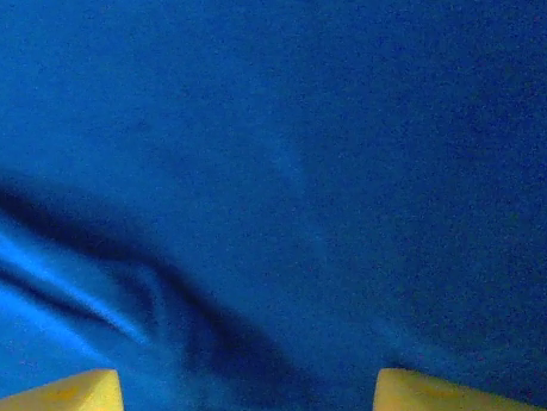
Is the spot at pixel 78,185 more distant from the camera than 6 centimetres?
yep
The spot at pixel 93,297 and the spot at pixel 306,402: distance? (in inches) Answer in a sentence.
The Euclidean distance from the spot at pixel 93,297 to the spot at pixel 306,402 measures 2.5 inches.
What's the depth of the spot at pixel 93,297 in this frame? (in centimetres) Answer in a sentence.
The spot at pixel 93,297 is at a depth of 12.5 centimetres.
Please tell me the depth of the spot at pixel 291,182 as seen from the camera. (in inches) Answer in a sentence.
Along the camera's viewing axis, the spot at pixel 291,182 is 4.0 inches out.
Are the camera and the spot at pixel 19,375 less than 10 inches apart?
yep
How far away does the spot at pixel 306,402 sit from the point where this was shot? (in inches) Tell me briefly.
The spot at pixel 306,402 sits 4.6 inches from the camera.
